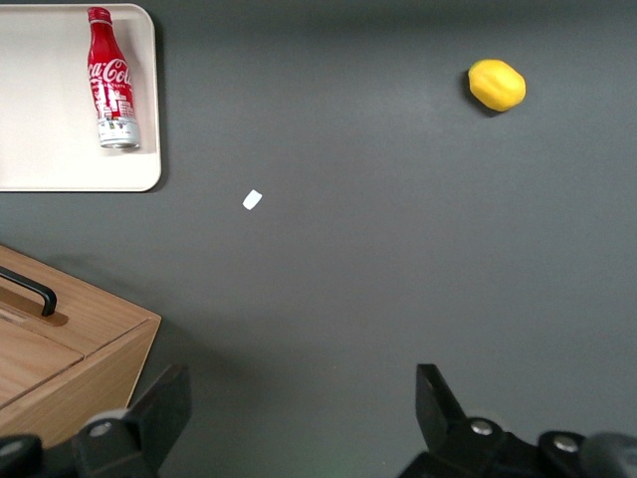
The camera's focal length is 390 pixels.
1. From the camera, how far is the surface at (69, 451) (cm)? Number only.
9.4
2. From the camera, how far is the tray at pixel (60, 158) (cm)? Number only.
58.3
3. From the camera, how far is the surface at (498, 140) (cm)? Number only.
56.3
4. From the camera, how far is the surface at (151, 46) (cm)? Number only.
56.3
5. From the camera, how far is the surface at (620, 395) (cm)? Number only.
60.1
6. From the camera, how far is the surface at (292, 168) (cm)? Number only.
57.6
